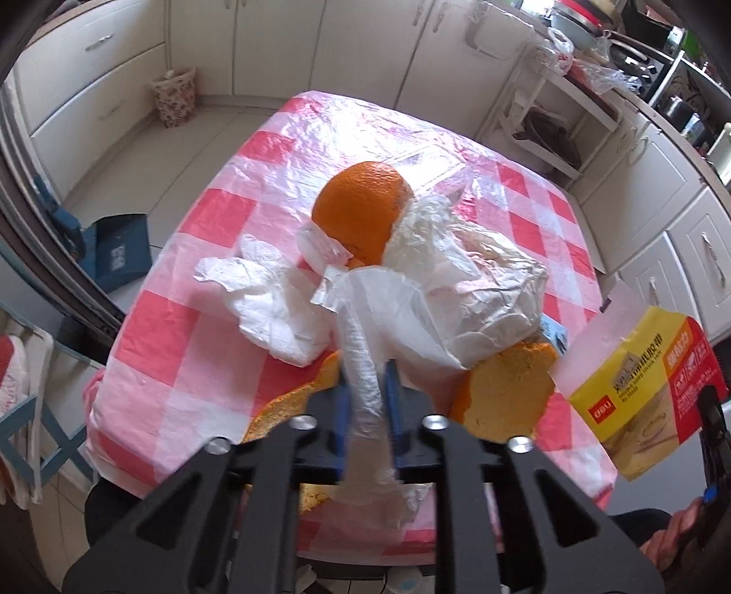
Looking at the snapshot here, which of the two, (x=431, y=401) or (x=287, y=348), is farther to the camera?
(x=287, y=348)

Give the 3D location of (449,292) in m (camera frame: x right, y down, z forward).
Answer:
(0.043, -0.002, 0.136)

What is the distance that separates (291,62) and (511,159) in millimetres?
950

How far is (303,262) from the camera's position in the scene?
21.1 cm

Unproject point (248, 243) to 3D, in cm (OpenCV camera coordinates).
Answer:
(-8.8, -4.1, 20.0)

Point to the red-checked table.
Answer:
[206, 220]

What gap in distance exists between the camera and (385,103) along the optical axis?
949 millimetres

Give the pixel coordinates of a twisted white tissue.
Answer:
(365,388)

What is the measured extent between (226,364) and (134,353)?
72 mm

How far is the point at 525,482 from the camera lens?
0.048 m

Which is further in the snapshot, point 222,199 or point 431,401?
point 222,199

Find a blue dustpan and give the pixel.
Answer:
(115,251)

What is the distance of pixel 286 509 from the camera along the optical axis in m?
0.045

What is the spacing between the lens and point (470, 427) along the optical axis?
14.5 cm

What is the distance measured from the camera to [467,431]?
71mm

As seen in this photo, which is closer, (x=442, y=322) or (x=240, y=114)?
(x=442, y=322)

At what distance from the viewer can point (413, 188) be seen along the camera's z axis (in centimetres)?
19.5

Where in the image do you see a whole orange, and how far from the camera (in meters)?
(362,205), 0.167 meters

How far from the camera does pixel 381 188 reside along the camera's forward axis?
0.169 metres

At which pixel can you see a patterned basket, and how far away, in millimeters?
(176,96), 753 millimeters

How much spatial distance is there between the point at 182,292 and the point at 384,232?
0.488 feet

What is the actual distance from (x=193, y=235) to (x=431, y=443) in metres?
0.220
